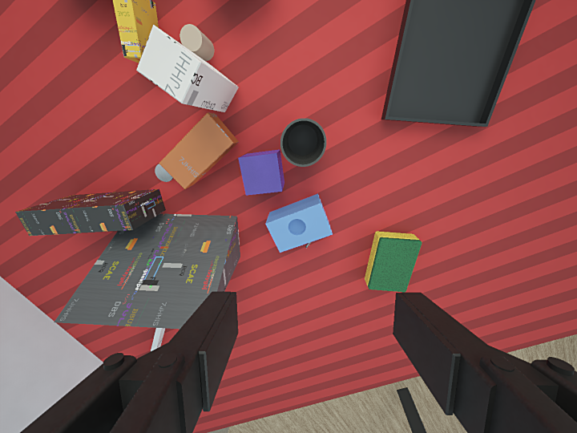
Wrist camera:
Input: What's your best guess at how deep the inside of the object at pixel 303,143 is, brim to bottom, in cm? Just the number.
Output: 5.6
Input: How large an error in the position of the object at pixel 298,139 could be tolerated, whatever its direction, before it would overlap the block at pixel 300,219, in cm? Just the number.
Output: 4.9
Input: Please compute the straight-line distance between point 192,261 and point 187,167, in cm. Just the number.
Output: 11.4
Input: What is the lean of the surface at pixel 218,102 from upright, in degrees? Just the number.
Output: 0
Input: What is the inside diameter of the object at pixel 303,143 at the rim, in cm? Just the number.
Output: 4.2
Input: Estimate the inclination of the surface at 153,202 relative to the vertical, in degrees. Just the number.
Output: 0
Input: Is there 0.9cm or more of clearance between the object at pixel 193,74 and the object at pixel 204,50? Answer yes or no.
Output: no
